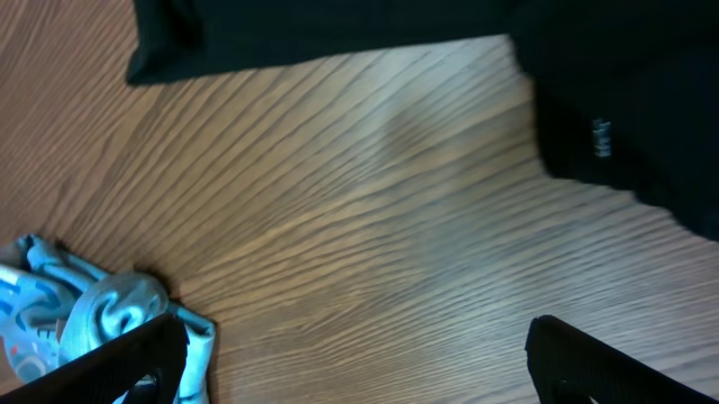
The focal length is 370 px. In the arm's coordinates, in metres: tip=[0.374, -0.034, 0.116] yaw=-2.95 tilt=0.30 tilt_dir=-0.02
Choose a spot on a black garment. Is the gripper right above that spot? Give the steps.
Black garment: pixel (618, 56)
Going straight down, the gripper lands at: (420, 186)
Gap right in the image ≈ 0.070 m
Gap up in the image ≈ 0.069 m
Image right, in the arm's axes = (cos(yaw), sin(yaw)) = (cos(-2.95), sin(-2.95)) = (-0.982, -0.190)
Image up, in the arm's axes = (-sin(yaw), cos(yaw)) = (0.190, -0.982)
Move = gap right × image right + gap up × image up = 0.070 × (-0.982, -0.190) + 0.069 × (0.190, -0.982) = (-0.056, -0.081) m
Target = tip + move = (0.374, -0.034) + (-0.056, -0.081) = (0.318, -0.115) m
Length of the move = √((-0.056)² + (-0.081)²) = 0.098 m
Lined up (within 0.02 m)? 0.098 ≥ 0.02, so no
